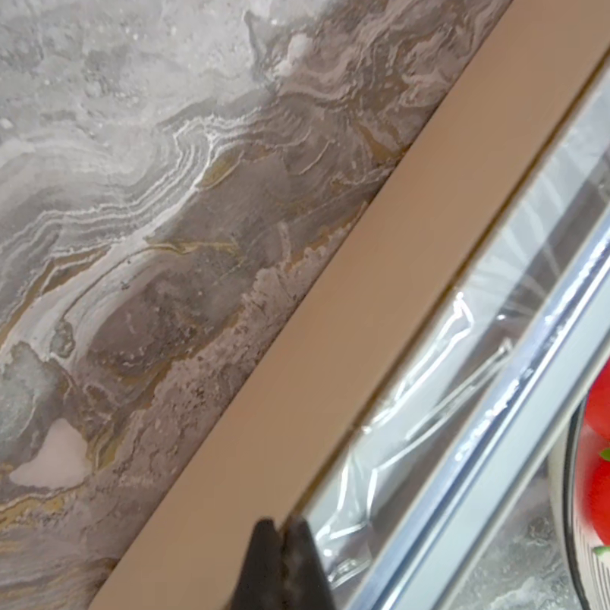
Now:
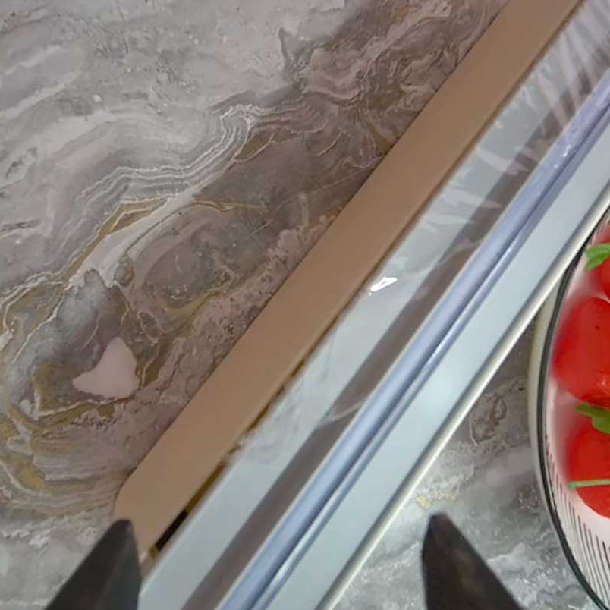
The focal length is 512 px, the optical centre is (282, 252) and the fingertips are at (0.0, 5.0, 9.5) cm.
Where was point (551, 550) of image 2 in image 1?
[562, 579]
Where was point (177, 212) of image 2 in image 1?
[126, 261]
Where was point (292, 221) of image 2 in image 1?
[271, 258]
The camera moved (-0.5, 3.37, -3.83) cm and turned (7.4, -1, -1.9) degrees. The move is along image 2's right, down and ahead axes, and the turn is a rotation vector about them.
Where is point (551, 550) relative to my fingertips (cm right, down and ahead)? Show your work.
In image 1: (562, 579)
Lens distortion: small
Without the rotation = (562, 579) rotated by (-7.4, 1, 1.9) degrees = (590, 696)
Shift in y = 696 − 550 = 146 px
Pixels from centre = 696 − 252 = 444 px
Depth = (focal length × move down − pixels from centre × move ahead) / shift = (512 × 3.37 − 444 × (-3.83)) / 146 = (1725.44 − (-1700.52)) / 146 = 3425.96 / 146 = 23.5 cm
Right of the camera ≈ 12.4 cm
Down from the camera ≈ 12.9 cm
From the fingertips = (right, down, depth) − fingertips = (12.4, 12.9, 23.5) − (0.0, 5.0, 9.5) = (12.4, 7.9, 14.0) cm
Is that point where the fingertips would close? no
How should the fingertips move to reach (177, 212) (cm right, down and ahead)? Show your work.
In image 1: (126, 261)
Lens distortion: small
Without the rotation = (126, 261) rotated by (-7.4, 1, 1.9) degrees = (133, 322)
Shift in y = 322 − 212 = 110 px
Pixels from centre = 322 − 252 = 70 px
Depth = (focal length × move down − pixels from centre × move ahead) / shift = (512 × 3.37 − 70 × (-3.83)) / 110 = (1725.44 − (-268.1)) / 110 = 1993.54 / 110 = 18.1 cm
Right of the camera = (x − centre x) × depth / focal length = (177 − 282) × 18.1 / 512 = -3.7 cm
Down from the camera = (y − centre y) × depth / focal length = (212 − 252) × 18.1 / 512 = -1.4 cm
From the fingertips = (right, down, depth) − fingertips = (-3.7, -1.4, 18.1) − (0.0, 5.0, 9.5) = (-3.7, -6.4, 8.6) cm
Is that point where the fingertips would close? no
